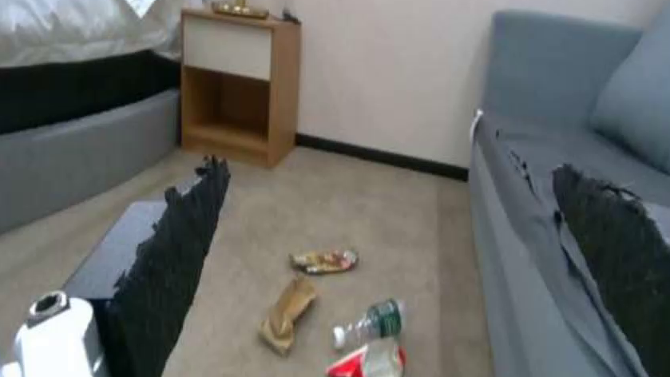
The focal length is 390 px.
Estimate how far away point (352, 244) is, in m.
1.195
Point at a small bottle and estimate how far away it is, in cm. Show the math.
Pixel: (383, 319)
Opposite edges: (333, 334), (405, 313)
Apparent size = √((405 − 333)² + (334 − 313)²) = 75 px
True size ≈ 16.5 cm
Depth = focal length × true size / apparent size = 390 × 16.5 / 75 = 85.8 cm
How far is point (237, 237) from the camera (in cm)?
114.1
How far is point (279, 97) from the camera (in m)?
1.622
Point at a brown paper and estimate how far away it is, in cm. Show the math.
Pixel: (276, 330)
Opposite edges: (270, 346), (305, 277)
Apparent size = √((305 − 270)² + (346 − 277)²) = 77 px
True size ≈ 16.3 cm
Depth = focal length × true size / apparent size = 390 × 16.3 / 77 = 82.6 cm
